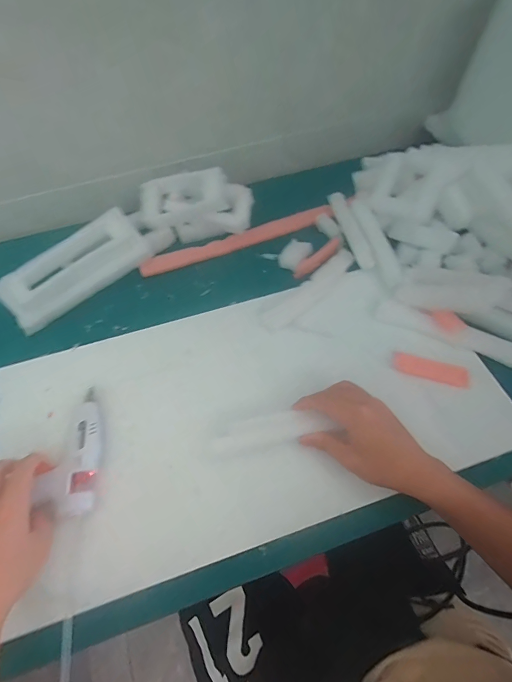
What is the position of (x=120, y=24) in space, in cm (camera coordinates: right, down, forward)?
(-20.7, -48.6, 55.6)

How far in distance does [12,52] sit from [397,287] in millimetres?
686

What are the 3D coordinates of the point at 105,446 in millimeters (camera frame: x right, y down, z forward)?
(-168, 118, 406)

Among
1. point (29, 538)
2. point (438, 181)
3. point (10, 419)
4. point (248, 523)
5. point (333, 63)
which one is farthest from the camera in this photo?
point (333, 63)

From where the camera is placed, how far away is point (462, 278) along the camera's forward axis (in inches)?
18.94

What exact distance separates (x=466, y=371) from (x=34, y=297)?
1.883 feet

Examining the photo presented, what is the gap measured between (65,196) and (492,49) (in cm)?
81.9

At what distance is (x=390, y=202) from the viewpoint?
53.4cm

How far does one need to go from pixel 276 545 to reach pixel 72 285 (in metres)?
0.435

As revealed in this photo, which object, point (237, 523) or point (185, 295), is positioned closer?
point (237, 523)

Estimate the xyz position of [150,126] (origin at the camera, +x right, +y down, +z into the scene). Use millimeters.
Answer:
(-190, -385, 651)

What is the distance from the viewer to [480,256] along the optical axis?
53.2 cm

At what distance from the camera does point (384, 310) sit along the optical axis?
492 millimetres

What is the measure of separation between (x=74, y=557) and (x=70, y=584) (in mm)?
22

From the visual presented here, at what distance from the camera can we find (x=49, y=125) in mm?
631

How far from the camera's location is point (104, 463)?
1.303ft

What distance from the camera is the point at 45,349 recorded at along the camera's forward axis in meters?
0.514

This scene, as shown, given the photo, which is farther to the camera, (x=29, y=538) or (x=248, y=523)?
(x=248, y=523)

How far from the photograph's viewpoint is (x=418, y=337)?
47.6 centimetres

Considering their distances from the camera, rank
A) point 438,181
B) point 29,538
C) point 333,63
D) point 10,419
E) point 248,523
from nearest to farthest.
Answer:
point 29,538 → point 248,523 → point 10,419 → point 438,181 → point 333,63

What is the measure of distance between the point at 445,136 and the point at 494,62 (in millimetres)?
128

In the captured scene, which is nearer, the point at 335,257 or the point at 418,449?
the point at 418,449

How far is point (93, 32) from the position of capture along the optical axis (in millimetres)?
562
